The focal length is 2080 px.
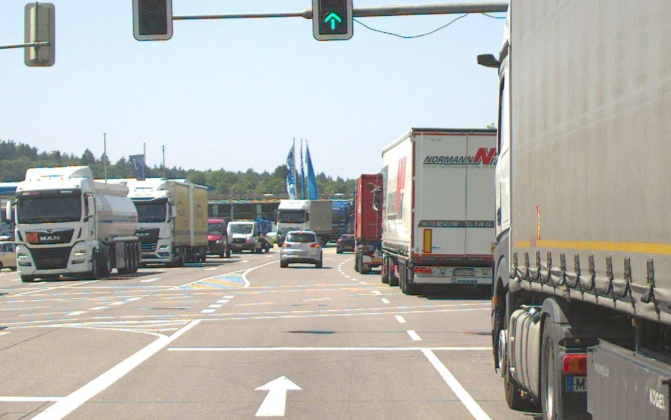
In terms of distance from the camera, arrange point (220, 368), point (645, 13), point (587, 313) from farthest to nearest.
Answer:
point (220, 368)
point (587, 313)
point (645, 13)

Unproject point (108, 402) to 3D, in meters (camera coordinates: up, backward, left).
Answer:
(-1.78, -19.24, 2.11)

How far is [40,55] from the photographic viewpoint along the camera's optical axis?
145 feet

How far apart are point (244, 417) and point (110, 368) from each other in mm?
6344

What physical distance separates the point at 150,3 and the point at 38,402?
15.3 m

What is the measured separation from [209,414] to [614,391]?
5.33 metres

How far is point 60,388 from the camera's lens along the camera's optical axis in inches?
824

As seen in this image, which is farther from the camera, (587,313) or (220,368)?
(220,368)

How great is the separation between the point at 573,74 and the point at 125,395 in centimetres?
776

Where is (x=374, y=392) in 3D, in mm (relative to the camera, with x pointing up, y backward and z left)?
(-1778, -20342, -389)

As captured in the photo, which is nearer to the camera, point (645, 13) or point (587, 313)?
point (645, 13)

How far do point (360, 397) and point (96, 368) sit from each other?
489cm

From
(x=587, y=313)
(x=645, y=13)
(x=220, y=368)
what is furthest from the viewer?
(x=220, y=368)

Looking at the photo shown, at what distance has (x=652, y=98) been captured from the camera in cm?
1037

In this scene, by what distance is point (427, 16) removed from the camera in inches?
1316

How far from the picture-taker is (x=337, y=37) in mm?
33248

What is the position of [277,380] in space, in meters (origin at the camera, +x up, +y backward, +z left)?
(-1.80, -22.13, 0.62)

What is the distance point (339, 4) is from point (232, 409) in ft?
50.8

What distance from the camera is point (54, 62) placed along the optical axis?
44.3 m

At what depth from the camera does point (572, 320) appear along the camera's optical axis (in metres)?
14.2

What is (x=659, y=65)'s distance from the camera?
1018cm

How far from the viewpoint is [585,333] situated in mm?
13598
